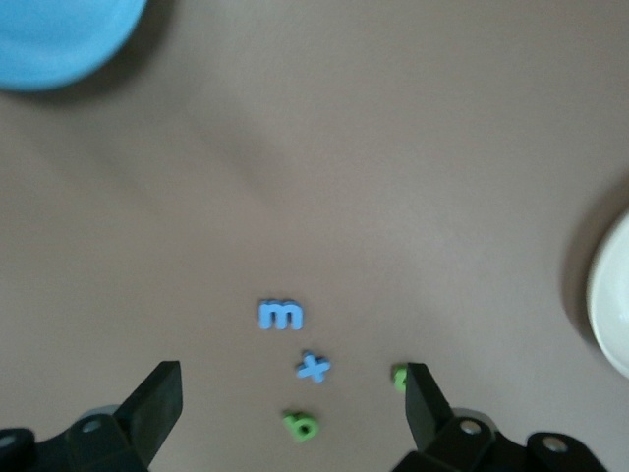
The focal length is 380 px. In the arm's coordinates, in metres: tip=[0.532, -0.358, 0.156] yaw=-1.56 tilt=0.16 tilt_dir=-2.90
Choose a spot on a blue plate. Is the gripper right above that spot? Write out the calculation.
Blue plate: at (55, 41)
Going straight down, the gripper lands at: (298, 267)
Gap right in the picture ≈ -0.166 m
Gap up in the picture ≈ 0.174 m
Picture right, in the arm's axes = (cos(yaw), sin(yaw)) = (cos(-1.56), sin(-1.56)) = (0.011, -1.000)
Picture up, in the arm's axes = (-sin(yaw), cos(yaw)) = (1.000, 0.011)
Move = gap right · picture right + gap up · picture up = -0.166 · (0.011, -1.000) + 0.174 · (1.000, 0.011) = (0.172, 0.168) m
Target = tip + move = (0.532, -0.358) + (0.172, 0.168) = (0.704, -0.190) m
Length of the move = √(0.172² + 0.168²) = 0.240 m
Lined up (within 0.02 m)? 0.240 ≥ 0.02, so no
